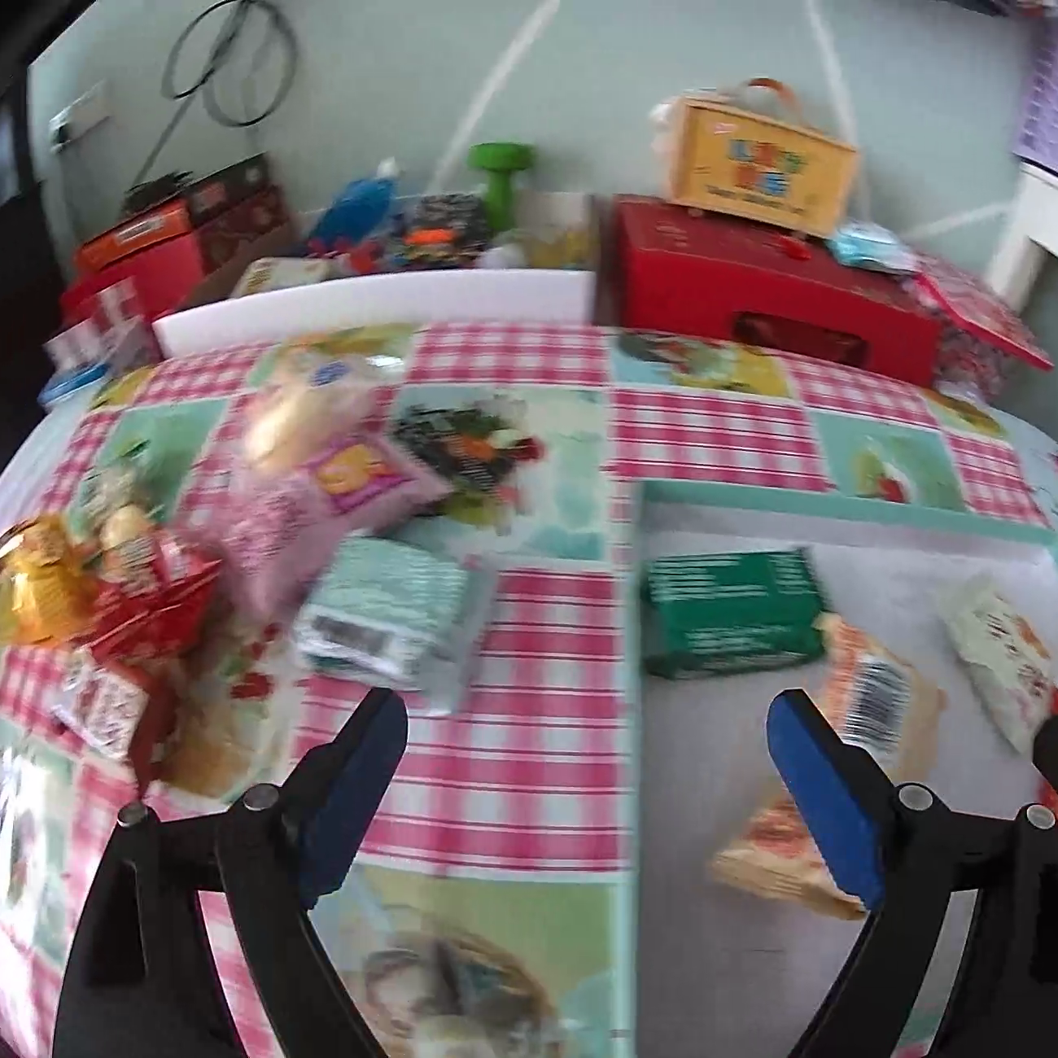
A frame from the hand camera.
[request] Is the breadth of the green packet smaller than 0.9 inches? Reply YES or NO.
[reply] NO
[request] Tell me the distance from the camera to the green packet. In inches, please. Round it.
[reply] around 7 inches
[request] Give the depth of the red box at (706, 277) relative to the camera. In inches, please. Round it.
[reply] around 14 inches
